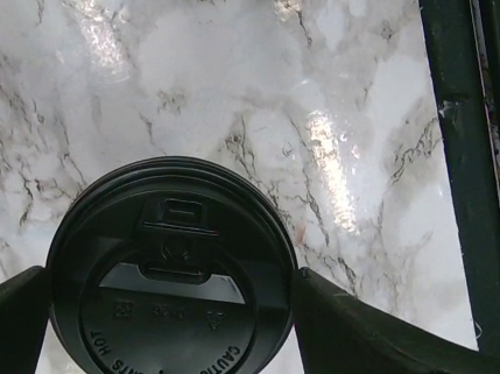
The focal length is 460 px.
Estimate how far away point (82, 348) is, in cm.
15.4
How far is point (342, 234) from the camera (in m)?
0.268
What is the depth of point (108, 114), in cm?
25.4
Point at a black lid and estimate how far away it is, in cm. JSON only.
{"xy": [171, 265], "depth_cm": 14.5}
